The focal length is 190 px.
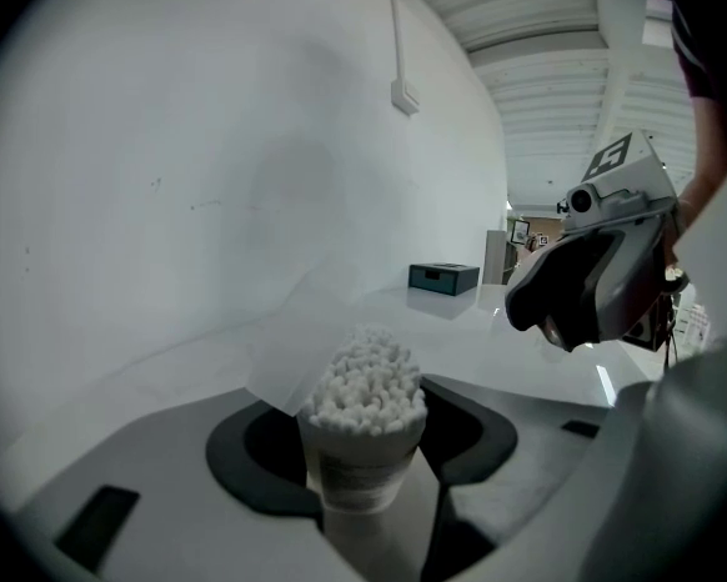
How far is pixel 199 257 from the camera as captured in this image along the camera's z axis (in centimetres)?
22.3

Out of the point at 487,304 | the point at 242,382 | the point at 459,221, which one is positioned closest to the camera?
the point at 242,382

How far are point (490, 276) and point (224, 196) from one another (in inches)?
58.01

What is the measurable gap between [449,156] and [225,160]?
2.602 ft

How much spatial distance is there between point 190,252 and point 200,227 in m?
0.039

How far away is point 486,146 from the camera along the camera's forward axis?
976mm

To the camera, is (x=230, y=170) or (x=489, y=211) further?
(x=489, y=211)

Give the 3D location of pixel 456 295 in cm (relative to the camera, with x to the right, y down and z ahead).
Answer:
(25.1, 1.3, 47.9)

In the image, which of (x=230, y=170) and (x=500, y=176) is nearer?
(x=230, y=170)

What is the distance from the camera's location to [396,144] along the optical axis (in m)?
0.437

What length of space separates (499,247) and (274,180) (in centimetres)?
140.6

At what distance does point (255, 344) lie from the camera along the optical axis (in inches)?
8.57

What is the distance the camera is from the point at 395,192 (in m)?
0.469

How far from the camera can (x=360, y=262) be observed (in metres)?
0.436

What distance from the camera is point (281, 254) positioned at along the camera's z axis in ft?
1.021

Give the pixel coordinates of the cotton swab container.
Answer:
(361, 465)

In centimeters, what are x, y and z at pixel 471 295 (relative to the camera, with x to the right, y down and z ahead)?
(31.1, 1.4, 49.9)

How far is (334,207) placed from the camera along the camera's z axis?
361 millimetres
